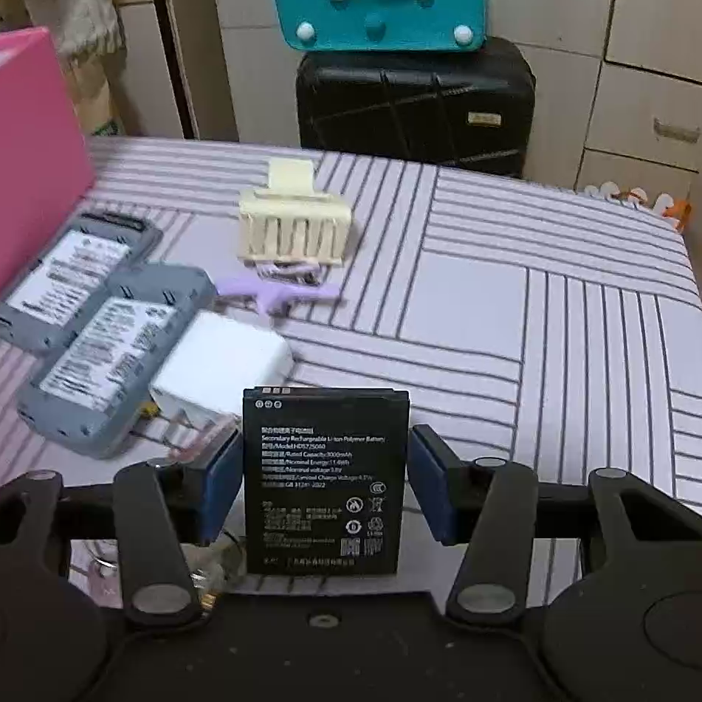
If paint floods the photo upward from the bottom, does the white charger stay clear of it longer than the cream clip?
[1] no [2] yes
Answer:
1
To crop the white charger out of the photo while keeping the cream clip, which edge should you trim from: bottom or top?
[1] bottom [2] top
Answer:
1
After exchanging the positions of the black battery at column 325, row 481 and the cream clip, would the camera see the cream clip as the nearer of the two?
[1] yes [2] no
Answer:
1
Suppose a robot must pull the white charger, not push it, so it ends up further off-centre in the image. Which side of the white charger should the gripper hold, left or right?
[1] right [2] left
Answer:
2
